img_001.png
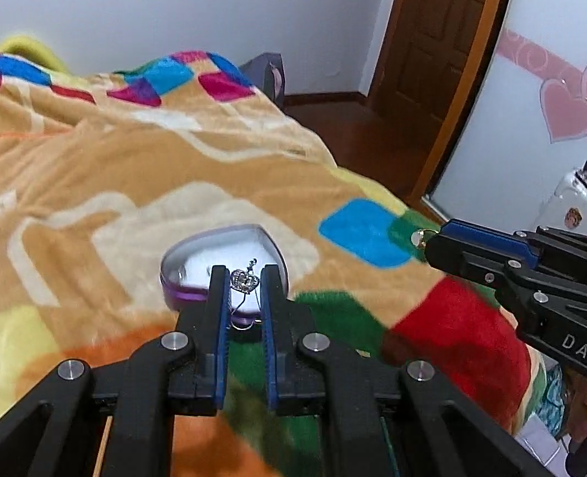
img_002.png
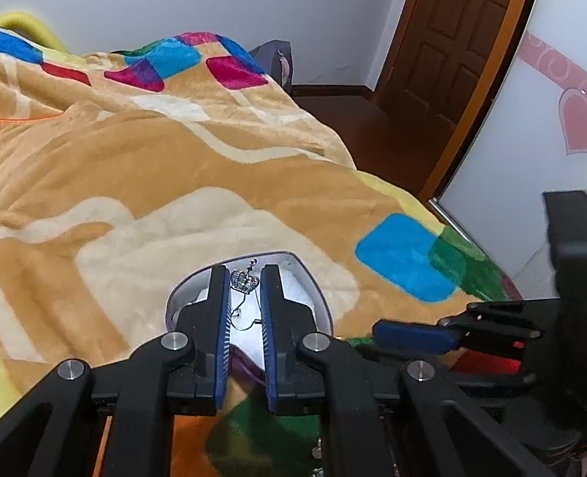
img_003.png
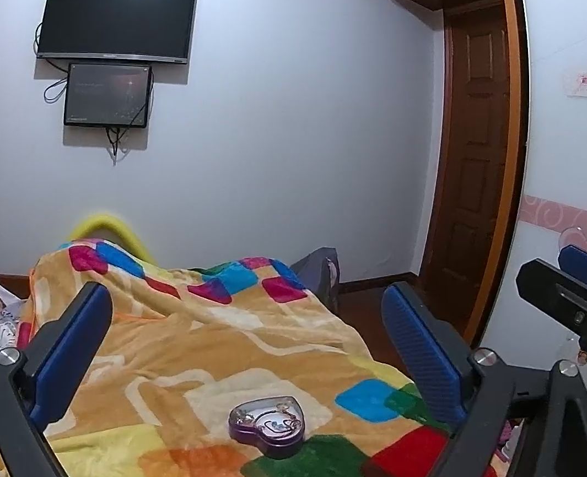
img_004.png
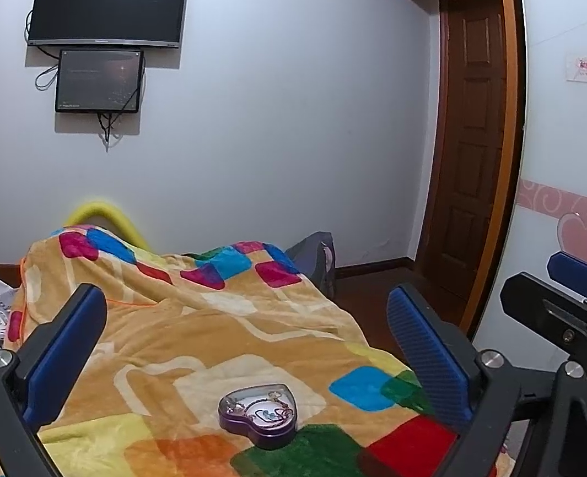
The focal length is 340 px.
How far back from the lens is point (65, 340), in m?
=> Approximately 0.081 meters.
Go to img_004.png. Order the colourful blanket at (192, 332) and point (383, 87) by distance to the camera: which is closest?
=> Pretty sure it's the colourful blanket at (192, 332).
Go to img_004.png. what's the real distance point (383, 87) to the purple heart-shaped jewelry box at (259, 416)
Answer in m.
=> The distance is about 2.029 meters.
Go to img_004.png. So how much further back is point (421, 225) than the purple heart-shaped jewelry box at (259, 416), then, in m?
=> 1.991 meters.
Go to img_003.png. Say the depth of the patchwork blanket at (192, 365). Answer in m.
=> The camera is 0.516 meters from the patchwork blanket at (192, 365).
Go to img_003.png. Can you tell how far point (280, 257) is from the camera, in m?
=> Depth: 1.965 meters.
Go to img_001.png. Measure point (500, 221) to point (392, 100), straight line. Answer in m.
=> Roughly 1.263 meters.
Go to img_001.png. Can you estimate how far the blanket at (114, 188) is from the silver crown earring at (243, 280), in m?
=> roughly 0.259 meters
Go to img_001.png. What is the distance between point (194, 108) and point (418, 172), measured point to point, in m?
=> Roughly 1.446 meters.
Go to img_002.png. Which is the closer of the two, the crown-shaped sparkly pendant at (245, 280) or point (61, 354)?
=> point (61, 354)
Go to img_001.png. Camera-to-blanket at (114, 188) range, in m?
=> About 0.319 meters.
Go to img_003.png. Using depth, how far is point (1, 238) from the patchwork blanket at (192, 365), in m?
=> ~1.470 meters
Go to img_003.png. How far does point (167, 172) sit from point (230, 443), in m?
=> Somewhere around 1.398 meters.
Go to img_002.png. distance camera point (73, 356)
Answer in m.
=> About 0.166 meters.
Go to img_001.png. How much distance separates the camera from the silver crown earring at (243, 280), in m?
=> The silver crown earring at (243, 280) sits about 0.133 meters away.
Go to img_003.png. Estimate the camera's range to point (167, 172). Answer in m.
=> Looks like 1.536 meters.
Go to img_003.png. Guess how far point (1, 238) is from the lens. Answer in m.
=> Somewhere near 1.228 meters.
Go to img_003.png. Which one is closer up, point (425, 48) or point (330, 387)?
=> That would be point (330, 387).
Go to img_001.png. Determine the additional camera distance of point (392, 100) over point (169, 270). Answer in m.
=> Roughly 1.796 meters.
